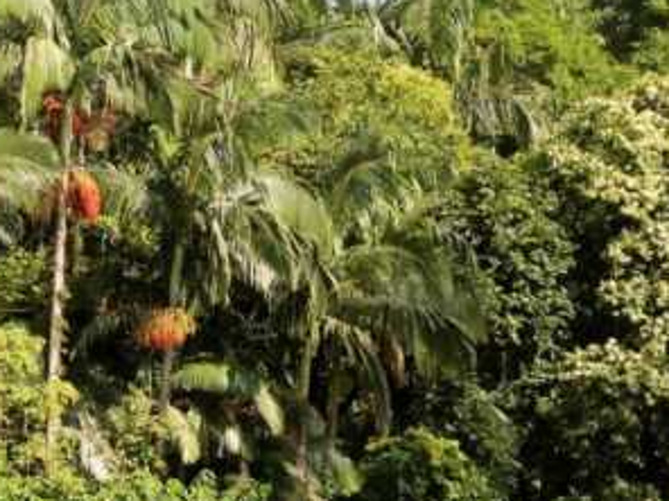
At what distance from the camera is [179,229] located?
858 inches

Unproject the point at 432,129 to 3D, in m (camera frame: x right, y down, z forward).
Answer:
(1.24, -1.52, 25.39)

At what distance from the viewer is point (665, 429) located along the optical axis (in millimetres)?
24116

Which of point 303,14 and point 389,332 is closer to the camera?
point 389,332

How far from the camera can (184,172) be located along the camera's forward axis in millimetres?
21601

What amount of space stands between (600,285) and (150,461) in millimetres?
6134

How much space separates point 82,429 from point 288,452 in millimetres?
2921

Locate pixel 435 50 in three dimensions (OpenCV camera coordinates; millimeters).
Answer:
(1440, -2873, 28889)

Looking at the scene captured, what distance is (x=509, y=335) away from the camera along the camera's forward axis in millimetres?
24325

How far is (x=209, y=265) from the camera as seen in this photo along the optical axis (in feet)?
72.5

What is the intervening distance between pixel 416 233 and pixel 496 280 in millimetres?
1375

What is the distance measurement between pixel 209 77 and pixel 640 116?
18.7ft

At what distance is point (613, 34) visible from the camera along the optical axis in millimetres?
32775

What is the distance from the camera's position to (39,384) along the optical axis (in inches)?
807

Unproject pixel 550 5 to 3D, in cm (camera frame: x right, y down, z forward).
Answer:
(332, -378, 3081)

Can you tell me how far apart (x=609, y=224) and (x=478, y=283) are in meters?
2.09

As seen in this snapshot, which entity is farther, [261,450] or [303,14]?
[303,14]

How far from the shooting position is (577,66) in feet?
98.3

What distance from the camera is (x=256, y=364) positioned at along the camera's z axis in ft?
77.8

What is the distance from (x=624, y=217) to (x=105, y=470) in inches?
297

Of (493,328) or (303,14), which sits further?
(303,14)
